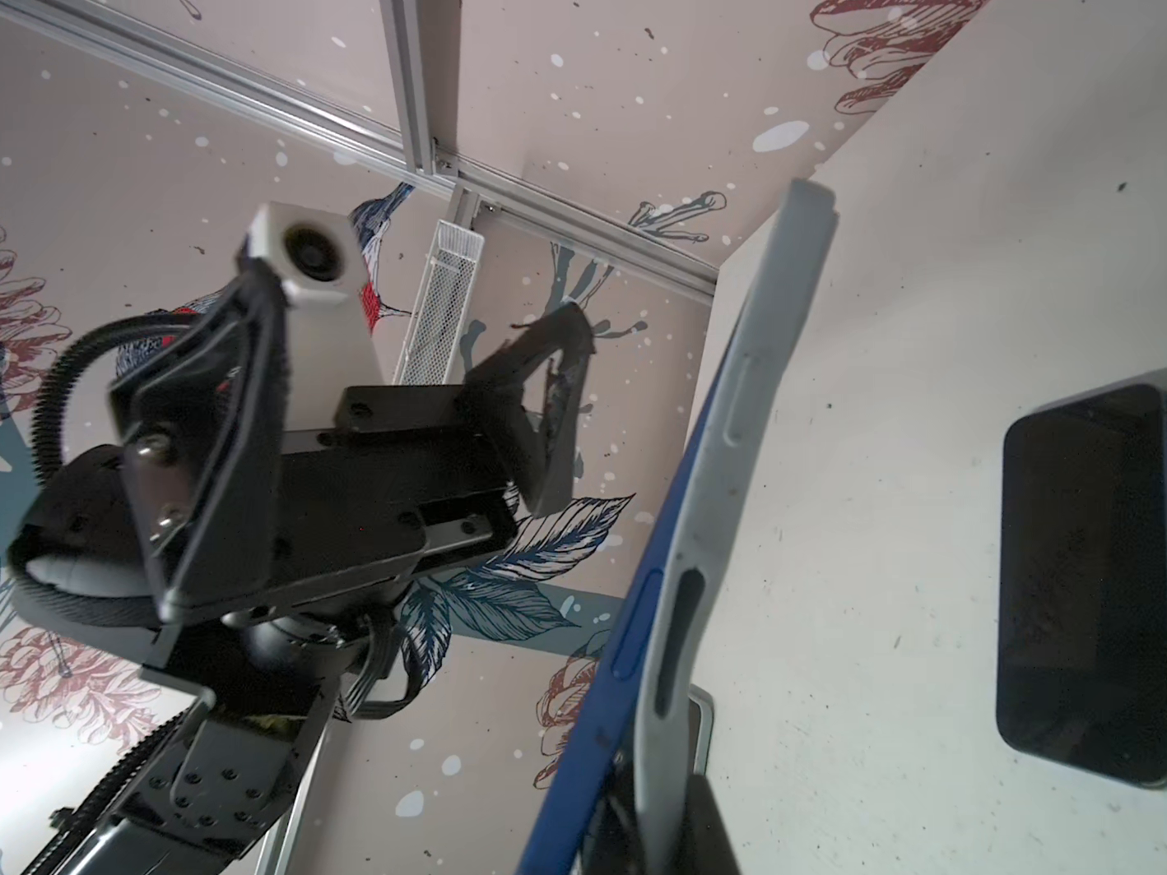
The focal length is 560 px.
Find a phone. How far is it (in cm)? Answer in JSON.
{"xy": [1083, 562], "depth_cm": 23.5}
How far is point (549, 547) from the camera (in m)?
0.764
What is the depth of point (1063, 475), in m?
0.251
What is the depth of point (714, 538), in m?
0.089
